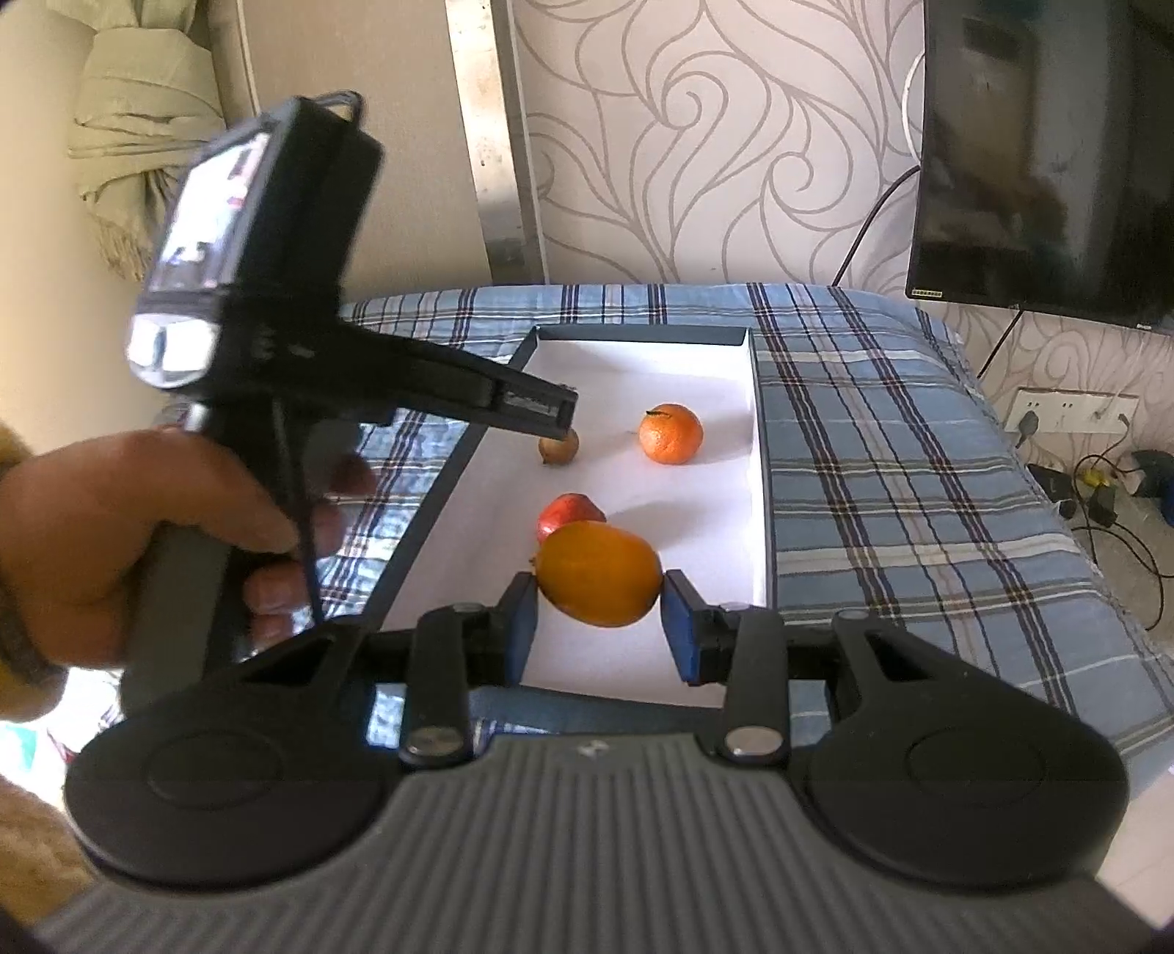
Question: Width of the small orange fruit @ x=670, y=432 greater than 2 cm?
Answer: yes

Question: the large orange fruit @ x=596, y=571 vs the red fruit @ x=580, y=505, which is further away
Answer: the red fruit

Question: the depth at the small orange fruit @ x=670, y=432, in cm? A rough figure will do.
Answer: 32 cm

